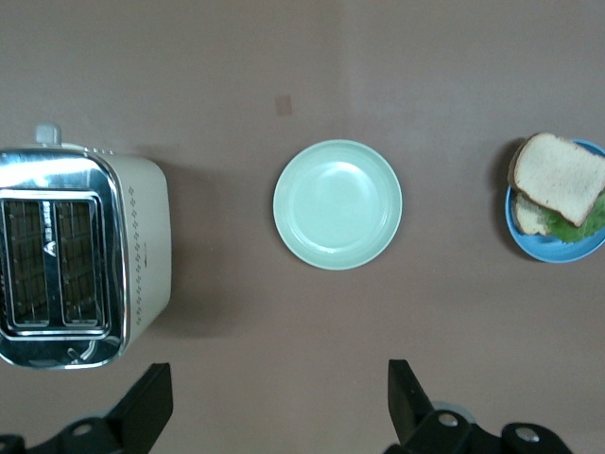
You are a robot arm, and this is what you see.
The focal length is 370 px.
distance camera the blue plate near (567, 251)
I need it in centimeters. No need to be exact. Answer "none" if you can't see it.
around 60 cm

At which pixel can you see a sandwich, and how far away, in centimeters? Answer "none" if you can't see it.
(558, 174), 56 cm

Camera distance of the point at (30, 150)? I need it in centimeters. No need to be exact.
around 37 cm

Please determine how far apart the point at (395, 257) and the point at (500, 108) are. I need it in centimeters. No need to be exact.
around 29 cm

